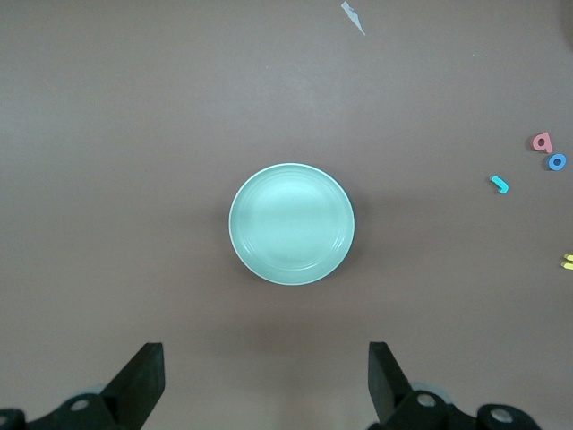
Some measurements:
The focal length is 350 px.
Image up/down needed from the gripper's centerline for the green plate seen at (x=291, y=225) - Up.
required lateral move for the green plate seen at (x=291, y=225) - Right.
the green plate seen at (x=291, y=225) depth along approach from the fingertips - 40 centimetres.
